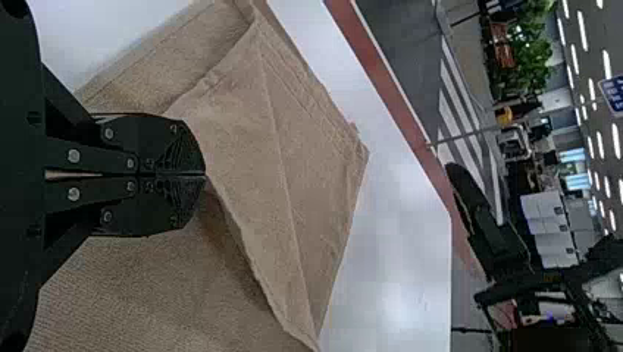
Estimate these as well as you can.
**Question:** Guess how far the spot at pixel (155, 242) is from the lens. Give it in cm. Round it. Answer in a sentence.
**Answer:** The camera is separated from the spot at pixel (155, 242) by 24 cm.

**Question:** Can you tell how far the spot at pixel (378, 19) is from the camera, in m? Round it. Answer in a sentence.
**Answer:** Relative to the camera, the spot at pixel (378, 19) sits at a depth of 3.30 m.

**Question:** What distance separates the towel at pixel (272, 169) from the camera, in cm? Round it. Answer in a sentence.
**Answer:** Along the camera's viewing axis, the towel at pixel (272, 169) is 35 cm out.

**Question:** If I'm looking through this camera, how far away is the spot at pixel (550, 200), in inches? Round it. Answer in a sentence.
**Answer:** Looking through the camera, the spot at pixel (550, 200) is about 279 in away.

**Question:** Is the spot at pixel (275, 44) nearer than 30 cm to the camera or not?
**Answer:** no

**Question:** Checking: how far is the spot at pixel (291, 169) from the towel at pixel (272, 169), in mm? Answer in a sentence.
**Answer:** In the real scene, the spot at pixel (291, 169) and the towel at pixel (272, 169) are separated by 45 mm, point to point.

